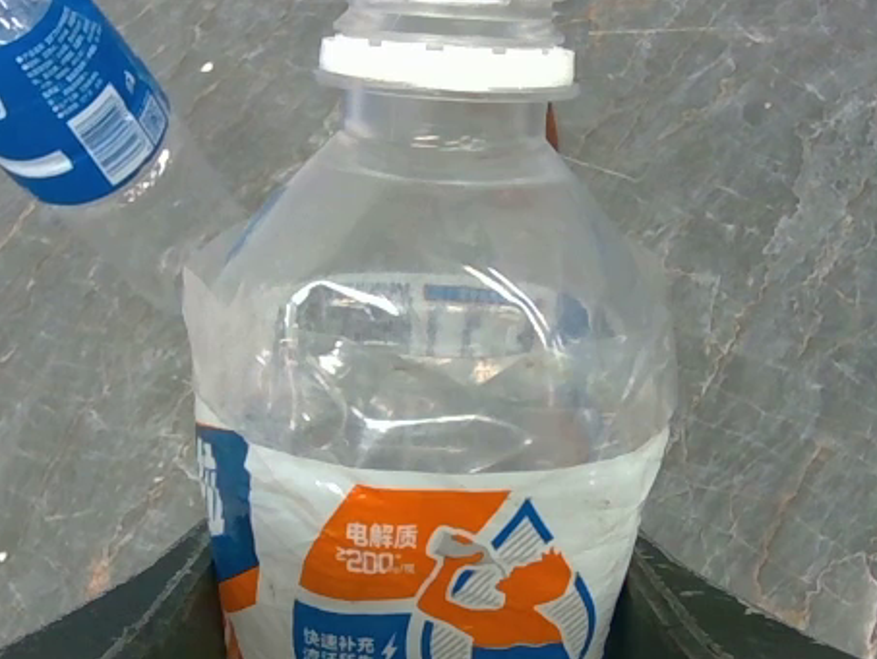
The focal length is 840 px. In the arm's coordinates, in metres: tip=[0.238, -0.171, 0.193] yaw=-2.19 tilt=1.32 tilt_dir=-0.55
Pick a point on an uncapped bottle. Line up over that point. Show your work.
Uncapped bottle: pixel (430, 437)
Where the gripper would land: (420, 521)
Offset right in the image ≈ 0.019 m
Offset up in the image ≈ -0.009 m (measured in the arm's xy plane; from this camera angle, the point appears above the landing spot)
Image right, in the arm's axes = (cos(yaw), sin(yaw)) = (cos(-2.19), sin(-2.19)) = (-0.580, -0.814)
Image up, in the arm's axes = (-sin(yaw), cos(yaw)) = (0.814, -0.580)
Move = offset right × image right + offset up × image up = 0.019 × (-0.580, -0.814) + (-0.009) × (0.814, -0.580) = (-0.018, -0.010) m
Target = tip + move = (0.238, -0.171) + (-0.018, -0.010) = (0.220, -0.181) m
Distance to move = √((-0.018)² + (-0.010)²) = 0.021 m
Lined up to begin with (within 0.02 m)? 0.021 ≥ 0.02, so no
